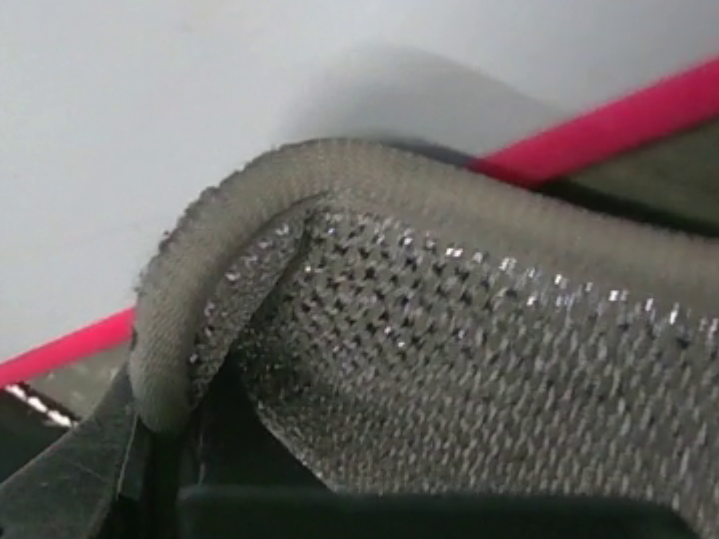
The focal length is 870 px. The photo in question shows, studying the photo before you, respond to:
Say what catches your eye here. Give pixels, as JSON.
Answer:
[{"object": "grey mesh cloth", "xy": [661, 441]}]

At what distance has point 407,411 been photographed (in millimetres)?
133

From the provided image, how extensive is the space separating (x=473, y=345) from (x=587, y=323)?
0.016m

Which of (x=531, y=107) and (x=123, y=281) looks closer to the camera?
(x=531, y=107)

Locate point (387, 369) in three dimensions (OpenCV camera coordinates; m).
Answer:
(0.004, 0.015, 0.131)

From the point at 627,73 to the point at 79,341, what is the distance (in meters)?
0.121

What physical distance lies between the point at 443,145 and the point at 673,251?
30mm

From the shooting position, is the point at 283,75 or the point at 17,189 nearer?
the point at 283,75

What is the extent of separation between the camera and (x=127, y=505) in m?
0.079

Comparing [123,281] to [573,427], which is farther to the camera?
[123,281]

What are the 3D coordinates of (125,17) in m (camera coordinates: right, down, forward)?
(-0.033, -0.036, 0.118)

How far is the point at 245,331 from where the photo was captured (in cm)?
13.3

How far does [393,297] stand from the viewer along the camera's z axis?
126mm

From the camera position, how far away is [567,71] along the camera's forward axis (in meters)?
0.102

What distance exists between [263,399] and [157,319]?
31 millimetres

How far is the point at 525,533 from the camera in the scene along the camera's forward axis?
0.111 ft

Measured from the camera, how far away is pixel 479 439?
0.430ft

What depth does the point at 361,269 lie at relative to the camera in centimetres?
12.5
